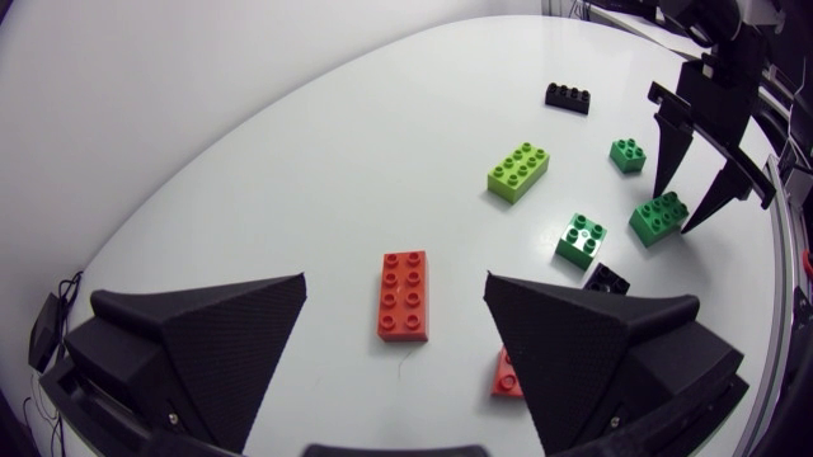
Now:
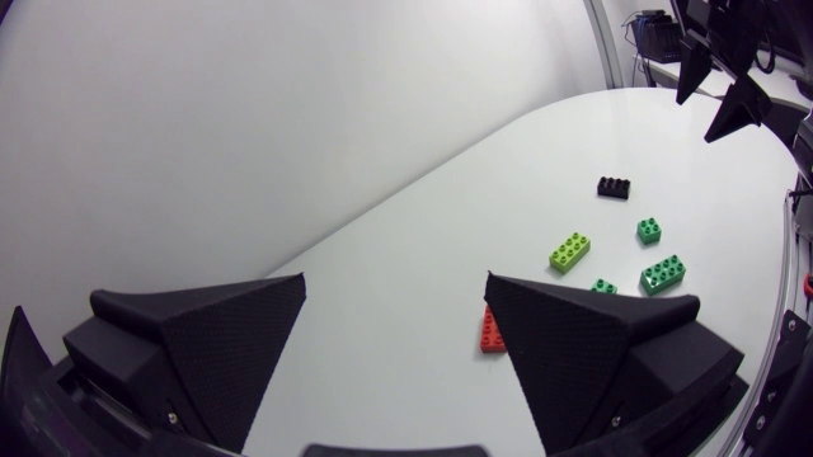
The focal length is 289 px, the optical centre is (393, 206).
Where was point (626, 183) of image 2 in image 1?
[586, 94]
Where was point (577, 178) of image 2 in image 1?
[519, 85]
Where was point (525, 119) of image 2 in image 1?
[443, 28]
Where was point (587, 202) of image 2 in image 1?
[532, 110]
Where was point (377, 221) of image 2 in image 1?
[247, 135]
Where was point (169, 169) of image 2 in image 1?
out of view
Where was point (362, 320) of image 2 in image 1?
[210, 273]
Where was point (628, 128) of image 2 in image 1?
[574, 48]
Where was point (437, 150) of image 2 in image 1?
[331, 51]
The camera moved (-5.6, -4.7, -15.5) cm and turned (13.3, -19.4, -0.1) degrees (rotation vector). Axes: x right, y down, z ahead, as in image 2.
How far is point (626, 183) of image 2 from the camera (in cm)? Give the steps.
Match in image 1: (586, 94)
Lens distortion: too large to triangulate
Depth by eye ≈ 37.9 cm
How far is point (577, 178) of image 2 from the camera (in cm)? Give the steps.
Match in image 1: (519, 85)
Lens distortion: too large to triangulate
Depth by eye ≈ 49.5 cm
